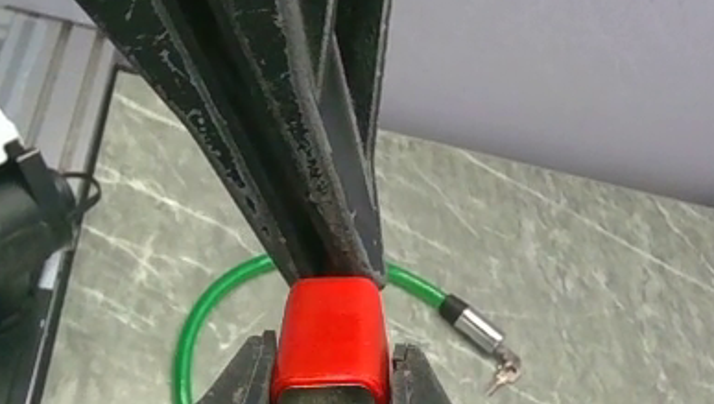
(1) Guess how far the spot at pixel [21, 266] is from the lens. Measure in centimetres.
Solution: Around 46.0 centimeters.
(2) Order the spot at pixel [117, 249] and the spot at pixel [550, 253] by distance to the camera: which is closest?
Solution: The spot at pixel [117, 249].
(3) Estimate the camera's range to the spot at pixel [85, 24]. Measure in centimetres.
Solution: Around 74.4 centimeters.
(4) Give the depth of the spot at pixel [595, 102] relative to the camera. Measure in centimetres.
Solution: Around 81.9 centimeters.
(5) I wonder if the spot at pixel [76, 30] is further away from the camera than the spot at pixel [4, 294].
Solution: Yes.
(6) How far is the spot at pixel [85, 24] to the spot at pixel [4, 294] in centimetres?
Solution: Around 32.4 centimeters.
